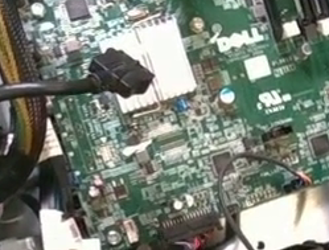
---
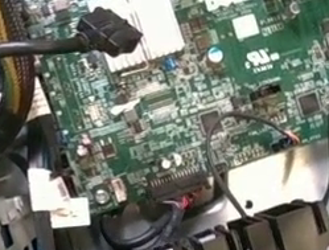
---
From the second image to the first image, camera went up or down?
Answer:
Up
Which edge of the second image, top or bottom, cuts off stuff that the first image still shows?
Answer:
Top
